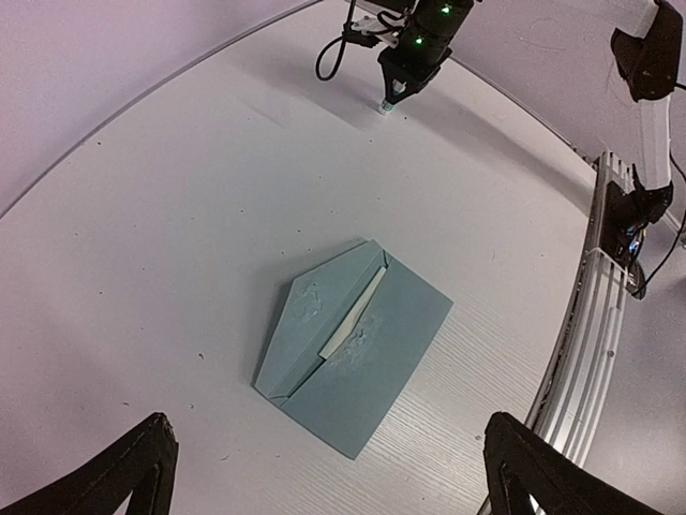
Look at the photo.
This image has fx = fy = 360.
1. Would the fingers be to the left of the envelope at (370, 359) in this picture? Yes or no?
yes
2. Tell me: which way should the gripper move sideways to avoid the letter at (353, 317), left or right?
left
